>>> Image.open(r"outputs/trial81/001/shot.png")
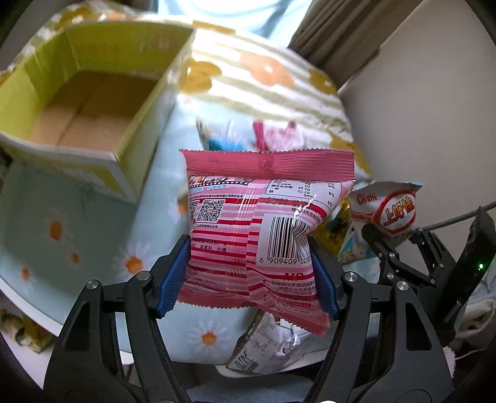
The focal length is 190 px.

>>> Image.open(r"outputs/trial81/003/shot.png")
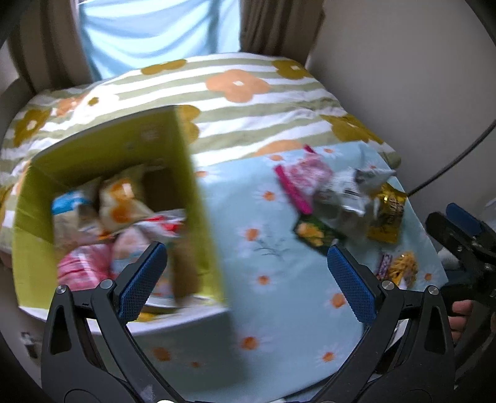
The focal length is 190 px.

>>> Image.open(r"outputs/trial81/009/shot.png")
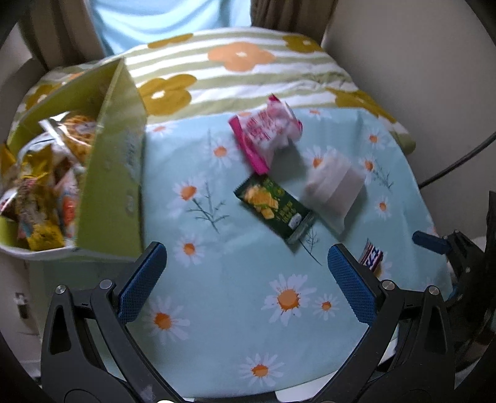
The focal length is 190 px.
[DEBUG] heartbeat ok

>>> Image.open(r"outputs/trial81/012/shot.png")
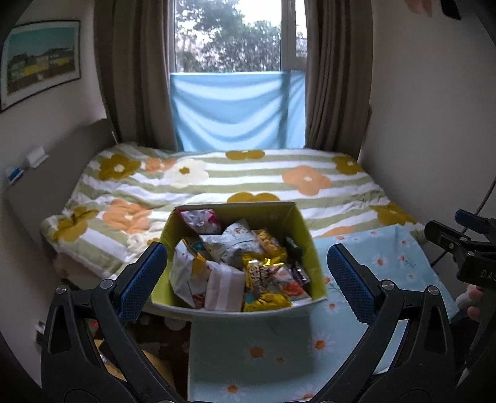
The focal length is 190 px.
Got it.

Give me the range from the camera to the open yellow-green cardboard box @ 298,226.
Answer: 16.7 in.
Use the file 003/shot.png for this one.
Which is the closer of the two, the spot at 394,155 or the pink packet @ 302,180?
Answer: The pink packet @ 302,180.
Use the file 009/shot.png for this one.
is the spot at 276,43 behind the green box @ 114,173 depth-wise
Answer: Yes.
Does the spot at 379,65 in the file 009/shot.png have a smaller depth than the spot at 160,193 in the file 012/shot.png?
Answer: Yes.
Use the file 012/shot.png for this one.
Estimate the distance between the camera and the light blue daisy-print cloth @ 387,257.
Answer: 17.2 in.
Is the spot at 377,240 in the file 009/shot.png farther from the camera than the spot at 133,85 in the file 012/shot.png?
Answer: No.
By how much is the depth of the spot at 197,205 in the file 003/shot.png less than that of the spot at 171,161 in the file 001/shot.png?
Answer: 3.1 in.
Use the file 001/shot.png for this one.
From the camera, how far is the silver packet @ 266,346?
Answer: 5.7 in.
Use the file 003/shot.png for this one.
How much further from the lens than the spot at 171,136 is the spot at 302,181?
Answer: 1.9 in.
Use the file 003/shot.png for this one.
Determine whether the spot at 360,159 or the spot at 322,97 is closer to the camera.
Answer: The spot at 360,159.
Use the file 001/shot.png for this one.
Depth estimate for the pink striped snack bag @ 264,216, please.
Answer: 3.4 in.
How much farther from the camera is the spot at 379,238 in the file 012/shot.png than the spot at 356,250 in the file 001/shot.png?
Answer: 11.9 in.
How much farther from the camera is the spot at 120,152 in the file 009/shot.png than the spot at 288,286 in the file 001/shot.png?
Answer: 3.6 in.
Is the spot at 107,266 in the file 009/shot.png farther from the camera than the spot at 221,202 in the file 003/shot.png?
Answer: No.
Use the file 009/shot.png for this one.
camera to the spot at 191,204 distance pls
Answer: 9.0 in.
